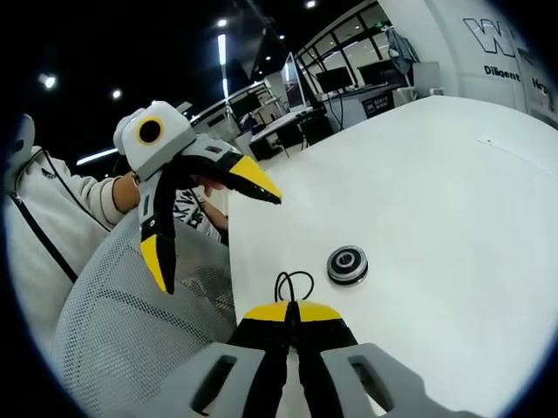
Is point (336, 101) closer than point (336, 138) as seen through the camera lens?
No

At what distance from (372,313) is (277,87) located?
5.23m

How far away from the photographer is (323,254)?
0.22 meters

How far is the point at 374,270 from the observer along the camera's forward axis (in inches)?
6.70

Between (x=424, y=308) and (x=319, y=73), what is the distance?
2852mm

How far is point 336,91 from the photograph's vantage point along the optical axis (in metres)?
2.21

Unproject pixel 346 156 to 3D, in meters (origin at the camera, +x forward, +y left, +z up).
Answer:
(0.415, -0.141, 0.140)

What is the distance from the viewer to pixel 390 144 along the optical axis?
0.37m

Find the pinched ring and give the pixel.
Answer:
[293,283]

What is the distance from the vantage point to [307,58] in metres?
3.30

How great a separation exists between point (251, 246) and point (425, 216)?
26.4 centimetres

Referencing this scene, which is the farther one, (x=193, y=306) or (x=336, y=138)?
(x=336, y=138)

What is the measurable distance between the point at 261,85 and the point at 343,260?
17.295 ft

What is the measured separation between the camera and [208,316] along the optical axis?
9.08 inches

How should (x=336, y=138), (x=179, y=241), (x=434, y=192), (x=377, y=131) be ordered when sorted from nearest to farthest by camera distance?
(x=434, y=192), (x=179, y=241), (x=377, y=131), (x=336, y=138)

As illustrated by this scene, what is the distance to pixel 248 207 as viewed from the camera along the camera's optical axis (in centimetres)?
42.9

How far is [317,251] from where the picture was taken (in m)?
0.23

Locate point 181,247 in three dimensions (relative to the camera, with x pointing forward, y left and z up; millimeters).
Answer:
(274, 180, -57)
